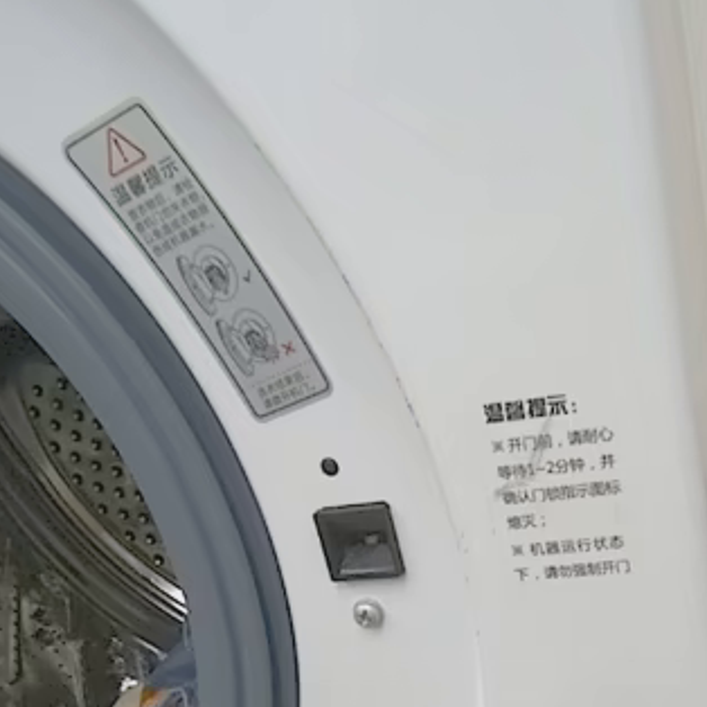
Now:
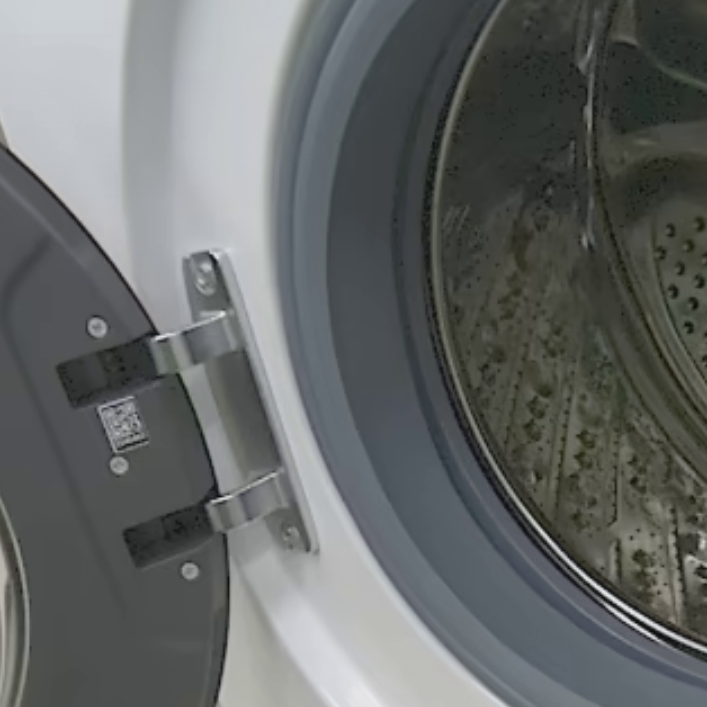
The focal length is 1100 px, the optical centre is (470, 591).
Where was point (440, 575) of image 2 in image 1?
out of view
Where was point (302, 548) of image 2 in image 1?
out of view
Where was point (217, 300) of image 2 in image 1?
out of view
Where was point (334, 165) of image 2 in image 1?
out of view
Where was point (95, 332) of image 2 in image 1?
out of view
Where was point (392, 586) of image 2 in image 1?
out of view
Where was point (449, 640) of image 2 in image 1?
out of view
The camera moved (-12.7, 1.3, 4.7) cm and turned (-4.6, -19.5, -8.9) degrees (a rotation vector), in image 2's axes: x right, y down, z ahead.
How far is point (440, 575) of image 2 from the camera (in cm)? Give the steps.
Match in image 1: out of view, so can't triangulate
Estimated depth ~ 46.9 cm
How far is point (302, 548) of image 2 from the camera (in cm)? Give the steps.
Match in image 1: out of view, so can't triangulate
Estimated depth ~ 51.3 cm
